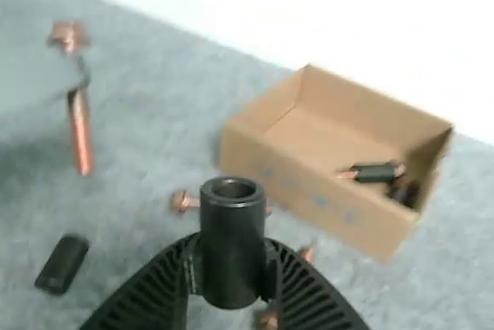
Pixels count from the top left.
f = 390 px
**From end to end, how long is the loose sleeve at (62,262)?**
Approximately 3.7 cm.

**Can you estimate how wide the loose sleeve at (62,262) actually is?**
Somewhere near 1.8 cm.

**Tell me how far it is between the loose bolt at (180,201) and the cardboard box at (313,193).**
Roughly 9.5 cm.

